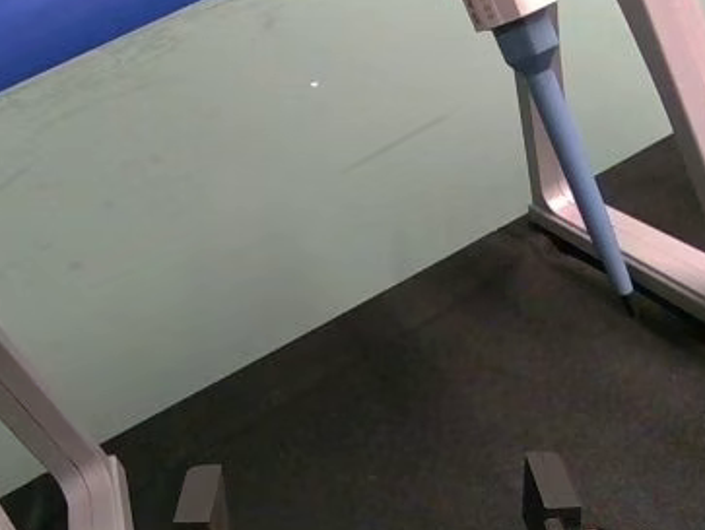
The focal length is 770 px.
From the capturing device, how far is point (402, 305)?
42.4 cm

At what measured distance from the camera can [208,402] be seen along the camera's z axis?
1.376 ft

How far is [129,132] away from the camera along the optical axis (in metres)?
0.655

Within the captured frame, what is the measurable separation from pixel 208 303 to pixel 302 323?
0.102 m

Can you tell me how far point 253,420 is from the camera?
39.1 centimetres

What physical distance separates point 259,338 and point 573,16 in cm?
46.4

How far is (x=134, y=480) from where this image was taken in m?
0.391

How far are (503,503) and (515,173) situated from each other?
0.575 meters

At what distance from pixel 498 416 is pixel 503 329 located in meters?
0.056

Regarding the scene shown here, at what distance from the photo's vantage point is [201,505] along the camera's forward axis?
166mm

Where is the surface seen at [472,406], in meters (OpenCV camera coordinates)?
(0.052, 0.061, 0.342)

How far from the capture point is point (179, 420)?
0.418 m

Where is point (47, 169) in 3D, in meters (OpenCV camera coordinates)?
(-0.259, -0.081, 0.642)

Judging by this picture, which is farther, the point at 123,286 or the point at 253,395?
the point at 123,286

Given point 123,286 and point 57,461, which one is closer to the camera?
point 57,461

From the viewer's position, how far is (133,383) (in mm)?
751

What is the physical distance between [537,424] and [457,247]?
518 millimetres

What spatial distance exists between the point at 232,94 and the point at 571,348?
0.430m

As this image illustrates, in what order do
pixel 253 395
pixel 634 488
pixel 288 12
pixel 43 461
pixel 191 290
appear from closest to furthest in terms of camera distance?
1. pixel 634 488
2. pixel 43 461
3. pixel 253 395
4. pixel 288 12
5. pixel 191 290

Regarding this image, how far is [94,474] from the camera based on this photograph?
1.269 ft

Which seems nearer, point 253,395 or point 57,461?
point 57,461

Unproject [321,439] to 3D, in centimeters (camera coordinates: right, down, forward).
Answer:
(-1.4, 7.9, 35.9)

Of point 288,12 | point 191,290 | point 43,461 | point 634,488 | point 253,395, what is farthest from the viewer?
point 191,290
